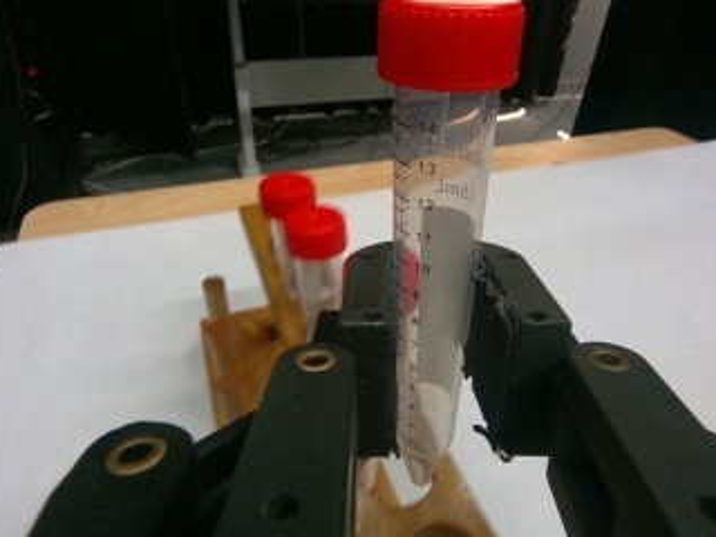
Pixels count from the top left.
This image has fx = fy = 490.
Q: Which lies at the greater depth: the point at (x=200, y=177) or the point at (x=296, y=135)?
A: The point at (x=296, y=135) sits farther back.
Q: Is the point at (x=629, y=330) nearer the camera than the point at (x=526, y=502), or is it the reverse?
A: It's the point at (x=526, y=502).
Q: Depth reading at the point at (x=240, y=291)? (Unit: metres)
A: I'd say 0.33 m.
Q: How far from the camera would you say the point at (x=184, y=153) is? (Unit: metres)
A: Approximately 1.64 m.
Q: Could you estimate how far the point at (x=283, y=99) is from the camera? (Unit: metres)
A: I'd estimate 1.74 m.
